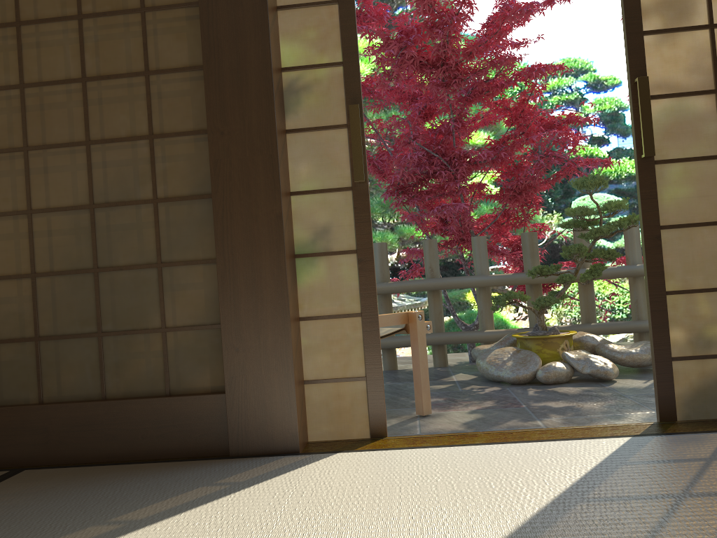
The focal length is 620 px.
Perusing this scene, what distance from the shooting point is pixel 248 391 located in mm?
2267

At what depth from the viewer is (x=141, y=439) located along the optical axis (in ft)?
7.68

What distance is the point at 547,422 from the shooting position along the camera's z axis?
2879mm

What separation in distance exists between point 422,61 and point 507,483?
155 inches

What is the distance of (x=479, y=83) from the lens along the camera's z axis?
5287mm

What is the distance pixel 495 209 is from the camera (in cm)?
564

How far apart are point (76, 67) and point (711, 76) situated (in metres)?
2.45

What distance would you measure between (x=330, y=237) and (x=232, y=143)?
0.52 metres

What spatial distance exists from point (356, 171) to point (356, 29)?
1.89ft

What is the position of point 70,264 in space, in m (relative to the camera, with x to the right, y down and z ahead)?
(-1.13, -0.02, 2.43)

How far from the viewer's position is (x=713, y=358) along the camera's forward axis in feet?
7.66

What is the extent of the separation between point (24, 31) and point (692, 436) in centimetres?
289

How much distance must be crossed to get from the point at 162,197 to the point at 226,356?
0.67m

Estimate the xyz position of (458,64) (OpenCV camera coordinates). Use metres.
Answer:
(0.78, -1.60, 4.85)

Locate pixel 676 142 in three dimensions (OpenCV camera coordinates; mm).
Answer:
(1211, -482, 2368)

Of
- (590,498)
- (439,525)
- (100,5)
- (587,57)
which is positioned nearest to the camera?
(439,525)

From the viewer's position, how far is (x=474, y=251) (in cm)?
499

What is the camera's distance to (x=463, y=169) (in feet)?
17.0

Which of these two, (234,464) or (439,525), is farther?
(234,464)

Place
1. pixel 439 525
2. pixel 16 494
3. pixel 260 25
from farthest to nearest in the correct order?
pixel 260 25 → pixel 16 494 → pixel 439 525

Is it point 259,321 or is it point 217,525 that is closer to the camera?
point 217,525

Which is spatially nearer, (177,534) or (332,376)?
(177,534)

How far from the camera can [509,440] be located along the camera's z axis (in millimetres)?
2237
